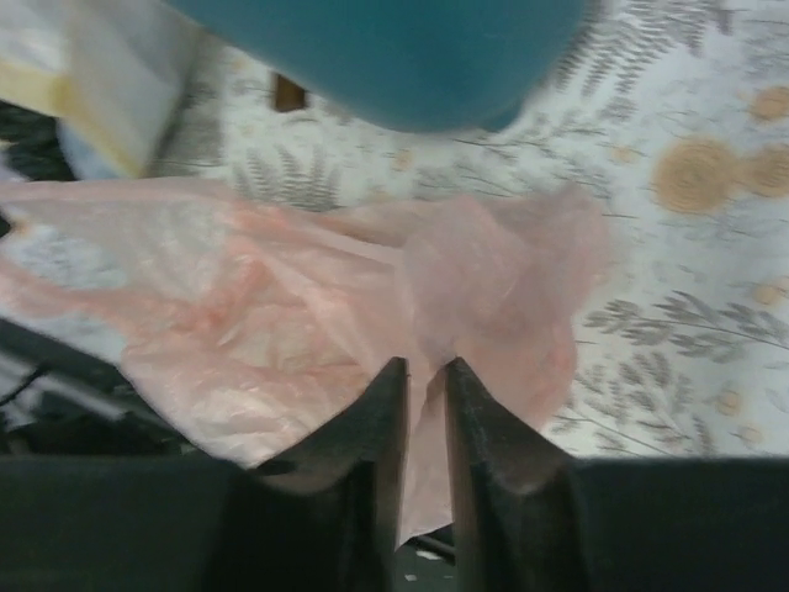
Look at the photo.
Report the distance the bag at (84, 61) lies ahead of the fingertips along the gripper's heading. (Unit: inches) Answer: 11.0 in.
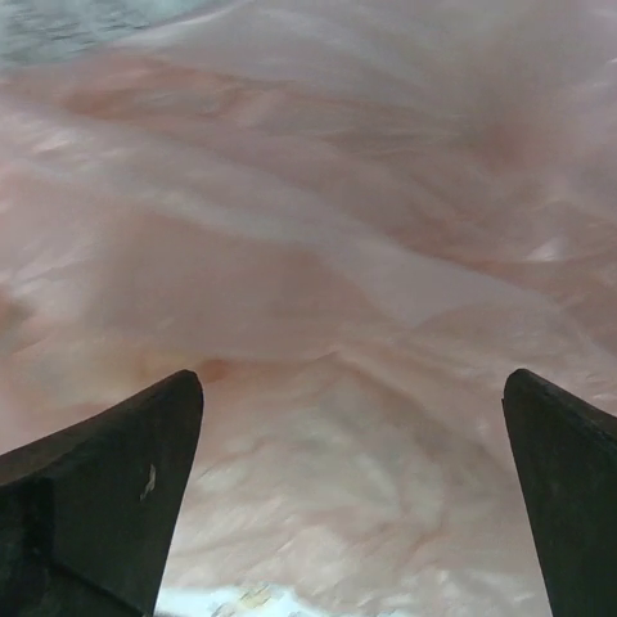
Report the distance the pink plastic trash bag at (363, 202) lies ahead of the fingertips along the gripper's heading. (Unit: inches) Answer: 2.9 in.
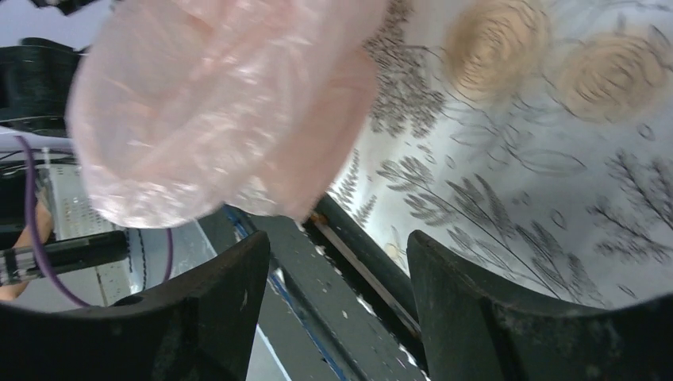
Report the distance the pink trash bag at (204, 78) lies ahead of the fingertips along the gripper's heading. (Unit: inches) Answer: 1.7 in.
